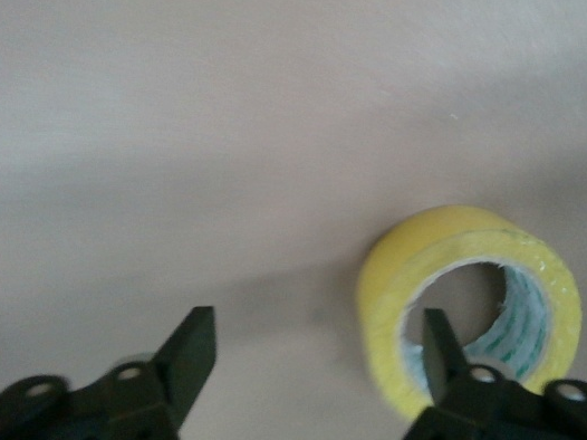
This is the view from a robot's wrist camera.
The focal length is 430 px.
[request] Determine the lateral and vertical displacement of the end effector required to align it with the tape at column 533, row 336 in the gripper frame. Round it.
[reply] right by 11 cm and down by 3 cm
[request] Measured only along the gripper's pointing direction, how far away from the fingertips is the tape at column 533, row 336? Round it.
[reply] 6 cm
